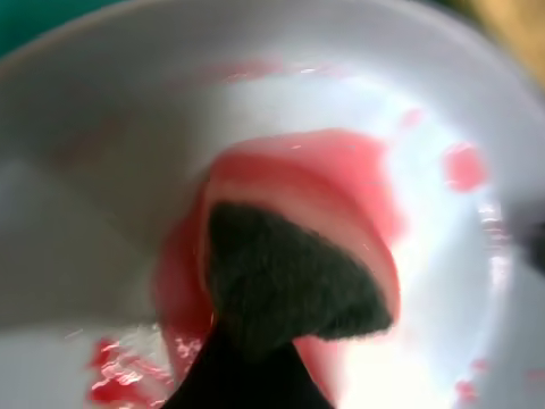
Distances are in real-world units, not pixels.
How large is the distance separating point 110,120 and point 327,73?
0.170ft

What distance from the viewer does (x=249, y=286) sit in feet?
0.249

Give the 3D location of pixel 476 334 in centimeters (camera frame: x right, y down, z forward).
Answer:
(7.1, 4.5, 13.2)

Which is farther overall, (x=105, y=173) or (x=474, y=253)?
(x=474, y=253)

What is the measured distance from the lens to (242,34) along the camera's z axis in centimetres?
8.1

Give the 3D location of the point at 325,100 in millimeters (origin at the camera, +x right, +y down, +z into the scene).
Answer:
(13, -25, 91)

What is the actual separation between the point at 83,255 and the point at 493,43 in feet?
0.382

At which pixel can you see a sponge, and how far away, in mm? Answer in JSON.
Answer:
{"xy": [298, 273], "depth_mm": 82}

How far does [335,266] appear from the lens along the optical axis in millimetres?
87

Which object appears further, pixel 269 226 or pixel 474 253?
pixel 474 253

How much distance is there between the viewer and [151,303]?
0.093m

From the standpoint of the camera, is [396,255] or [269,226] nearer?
[269,226]

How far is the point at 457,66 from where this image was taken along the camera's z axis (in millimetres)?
96

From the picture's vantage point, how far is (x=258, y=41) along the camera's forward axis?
0.083 metres

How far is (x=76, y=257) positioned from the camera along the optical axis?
0.087m

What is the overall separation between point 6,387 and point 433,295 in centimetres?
12.6

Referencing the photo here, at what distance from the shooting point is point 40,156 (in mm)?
78

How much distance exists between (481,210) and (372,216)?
39 millimetres
